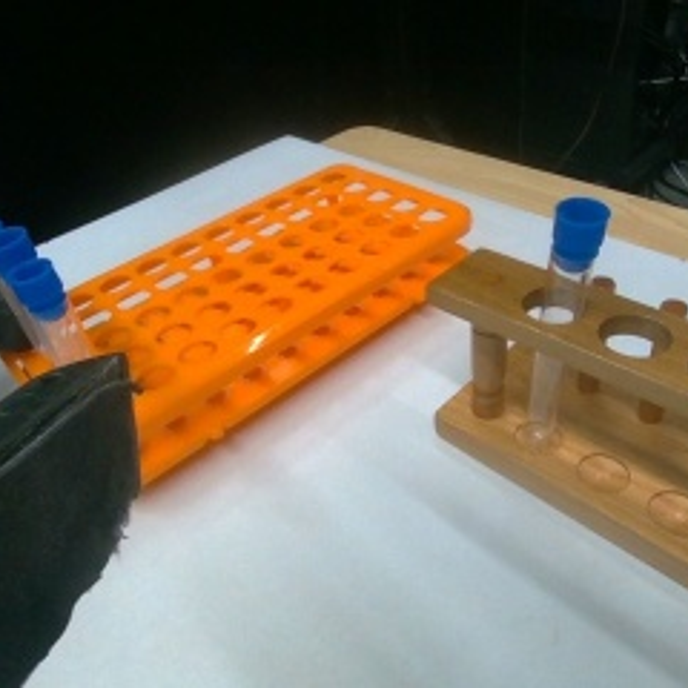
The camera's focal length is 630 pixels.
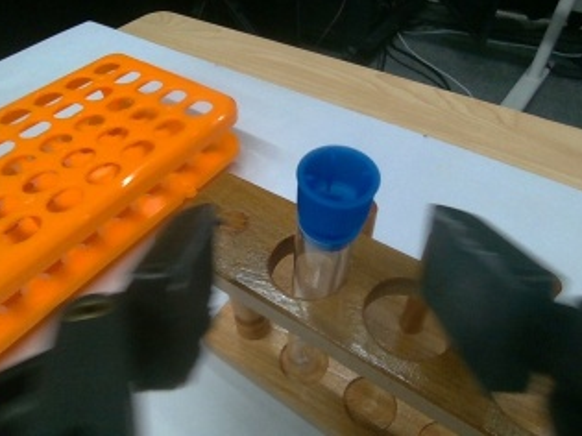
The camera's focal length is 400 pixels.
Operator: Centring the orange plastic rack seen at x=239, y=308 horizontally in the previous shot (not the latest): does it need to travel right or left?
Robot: Right
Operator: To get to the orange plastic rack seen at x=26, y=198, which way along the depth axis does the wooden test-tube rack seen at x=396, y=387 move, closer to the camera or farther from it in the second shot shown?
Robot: Farther
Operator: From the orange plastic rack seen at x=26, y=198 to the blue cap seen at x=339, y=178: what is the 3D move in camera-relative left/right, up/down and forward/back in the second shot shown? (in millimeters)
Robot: Right: 133 millimetres, up: 0 millimetres, back: 110 millimetres
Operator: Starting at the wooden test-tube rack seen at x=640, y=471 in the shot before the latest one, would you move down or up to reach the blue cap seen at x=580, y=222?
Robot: Up
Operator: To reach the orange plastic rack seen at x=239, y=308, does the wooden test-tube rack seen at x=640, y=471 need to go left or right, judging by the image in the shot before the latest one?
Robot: Left
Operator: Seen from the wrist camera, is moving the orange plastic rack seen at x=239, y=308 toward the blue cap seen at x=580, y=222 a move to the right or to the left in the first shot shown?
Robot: Right
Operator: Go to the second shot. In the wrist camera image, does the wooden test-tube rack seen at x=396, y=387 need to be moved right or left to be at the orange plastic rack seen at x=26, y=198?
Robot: Left
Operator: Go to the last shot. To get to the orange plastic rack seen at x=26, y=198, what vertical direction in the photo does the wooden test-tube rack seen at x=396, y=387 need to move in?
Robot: Up
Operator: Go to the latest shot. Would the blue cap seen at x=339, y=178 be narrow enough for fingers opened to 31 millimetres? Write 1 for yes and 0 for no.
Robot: 1
